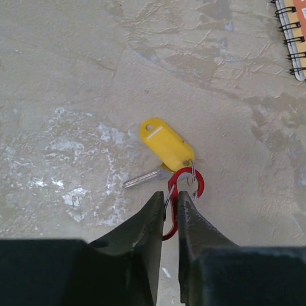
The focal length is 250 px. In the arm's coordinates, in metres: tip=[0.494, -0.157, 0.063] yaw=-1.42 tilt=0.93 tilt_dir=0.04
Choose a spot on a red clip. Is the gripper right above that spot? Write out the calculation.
Red clip: at (200, 185)
Going straight down, the gripper lands at: (165, 192)
Error right in the image ≈ 0.026 m
Error up in the image ≈ 0.005 m
Image right, in the arm's axes = (cos(yaw), sin(yaw)) = (cos(-1.42), sin(-1.42)) = (0.150, -0.989)
Image up, in the arm's axes = (-sin(yaw), cos(yaw)) = (0.989, 0.150)
Move = error right × image right + error up × image up = 0.026 × (0.150, -0.989) + 0.005 × (0.989, 0.150) = (0.009, -0.025) m
Target = tip + move = (0.494, -0.157) + (0.009, -0.025) = (0.503, -0.182) m
Distance to move = √(0.009² + (-0.025)²) = 0.027 m
Lined up (within 0.02 m)? 0.027 ≥ 0.02, so no
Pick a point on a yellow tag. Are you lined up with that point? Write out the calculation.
Yellow tag: at (166, 143)
Going straight down, the gripper lands at: (165, 192)
Error right in the image ≈ -0.002 m
Error up in the image ≈ 0.036 m
Image right, in the arm's axes = (cos(yaw), sin(yaw)) = (cos(-1.42), sin(-1.42)) = (0.150, -0.989)
Image up, in the arm's axes = (-sin(yaw), cos(yaw)) = (0.989, 0.150)
Move = error right × image right + error up × image up = -0.002 × (0.150, -0.989) + 0.036 × (0.989, 0.150) = (0.035, 0.007) m
Target = tip + move = (0.494, -0.157) + (0.035, 0.007) = (0.529, -0.150) m
Distance to move = √(0.035² + 0.007²) = 0.036 m
Lined up (within 0.02 m)? 0.036 ≥ 0.02, so no
